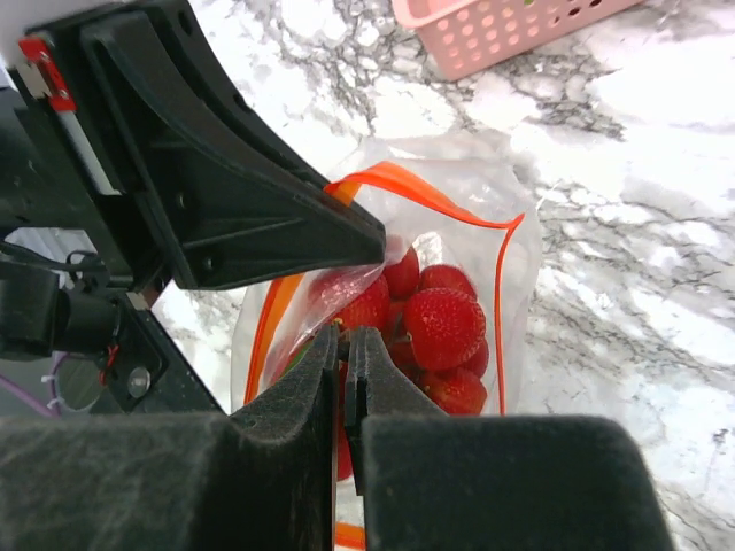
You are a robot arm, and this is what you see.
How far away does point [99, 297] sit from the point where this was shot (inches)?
Approximately 18.8 inches.
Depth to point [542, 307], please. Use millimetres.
Approximately 318 millimetres.
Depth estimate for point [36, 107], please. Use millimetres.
About 130 millimetres.
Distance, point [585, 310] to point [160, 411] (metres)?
That's roughly 0.394 metres.
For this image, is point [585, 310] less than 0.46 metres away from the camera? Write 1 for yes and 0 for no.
1
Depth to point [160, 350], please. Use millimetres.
It's roughly 457 millimetres from the lens.
